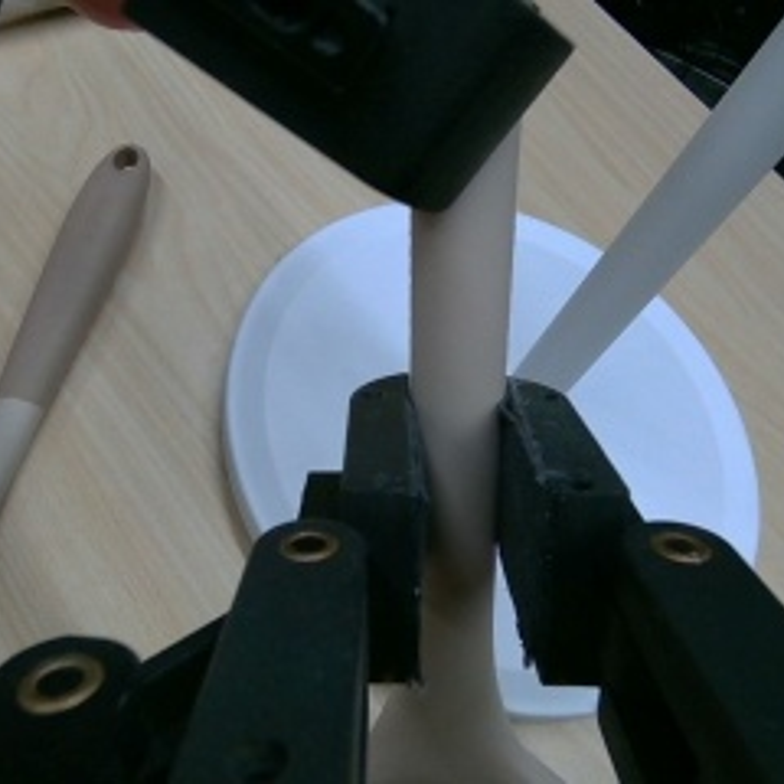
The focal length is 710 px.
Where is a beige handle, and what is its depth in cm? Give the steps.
Location: (96, 236)
Edges: (45, 263), (105, 289)
Span in pixels = √((105 - 45)² + (289 - 263)²) = 65 px
True span ≈ 2.2 cm
Depth = focal length × true span / span in pixels = 710 × 2.2 / 65 = 24.0 cm
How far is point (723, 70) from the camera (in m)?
1.72
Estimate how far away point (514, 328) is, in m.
0.28
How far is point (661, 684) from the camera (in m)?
0.06
